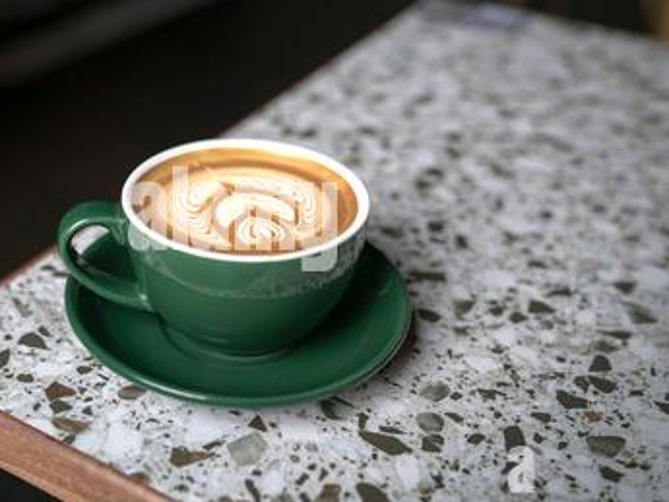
1. Give me the depth of the green cup. Reply in plain English.
Measured from the camera, the green cup is 60.6 cm away.
2. Depth of the cup rim from the viewer? Reply in plain English.
Relative to the camera, the cup rim sits at a depth of 68.4 cm.
3. Please estimate how far the green saucer @ x=237, y=376 lies from the green cup @ x=220, y=280. Reply in plain English.
The real-world distance between the green saucer @ x=237, y=376 and the green cup @ x=220, y=280 is approximately 5.0 cm.
4. How far from the cup rim @ x=245, y=146 is point x=510, y=413? Reply in plain English.
Straight-line distance, point x=510, y=413 to the cup rim @ x=245, y=146: 17.0 cm.
5. Camera-to-green saucer range? Reply in plain English.
The distance from the camera to the green saucer comes out to 63.1 cm.
6. camera to point x=631, y=417 distance pls
Reply in plain English.
Point x=631, y=417 appears at a camera distance of 64.8 cm.
7. Looking at this photo, what's the depth of point x=510, y=413? Reply in plain English.
From the lens, point x=510, y=413 is about 64.8 cm away.
